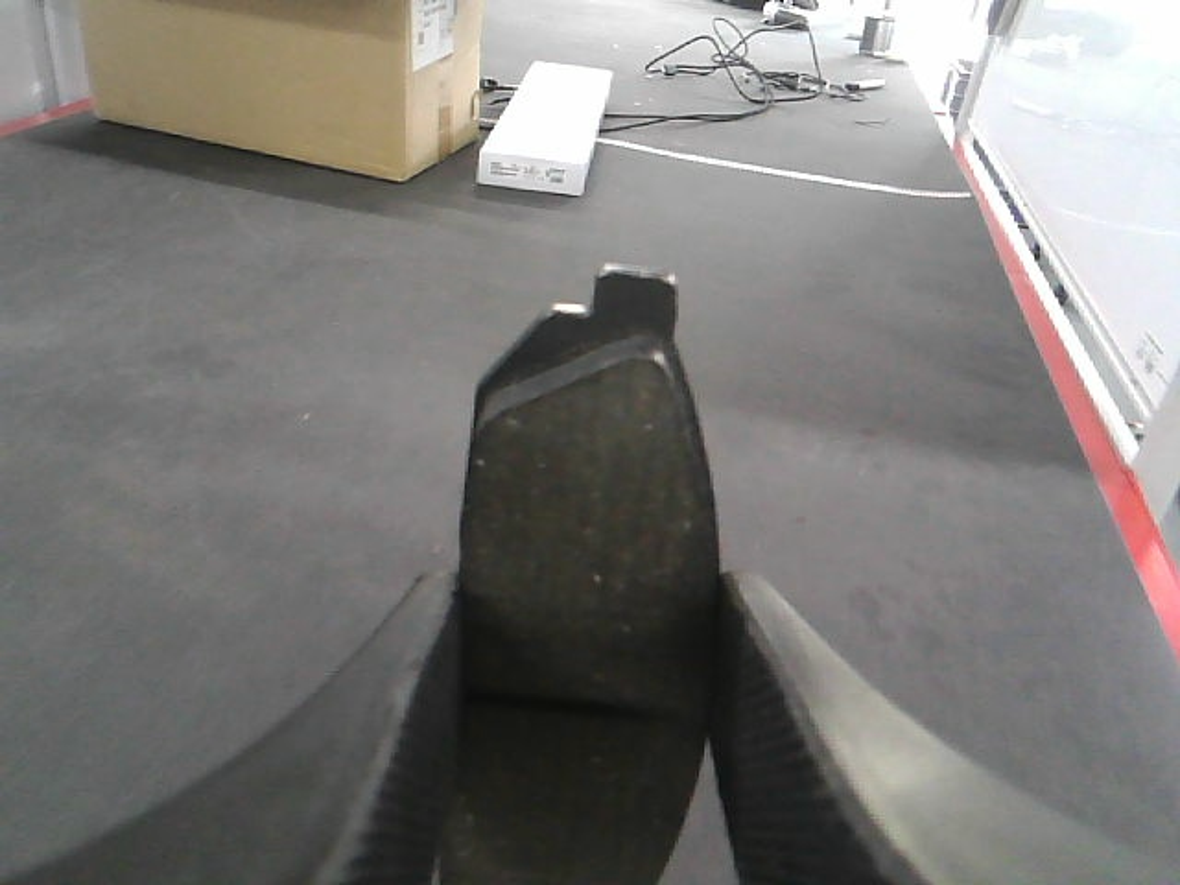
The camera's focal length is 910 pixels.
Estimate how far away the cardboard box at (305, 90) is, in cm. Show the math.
Physical size ≈ 49.4 cm
Endpoints: (93, 90), (476, 90)
Apparent size = 476 − 93 = 383 px
Depth = focal length × physical size ÷ apparent size = 910 × 49.4 ÷ 383 = 117.4 cm
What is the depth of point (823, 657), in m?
0.103
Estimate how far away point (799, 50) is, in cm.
233.5
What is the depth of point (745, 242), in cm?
109.4
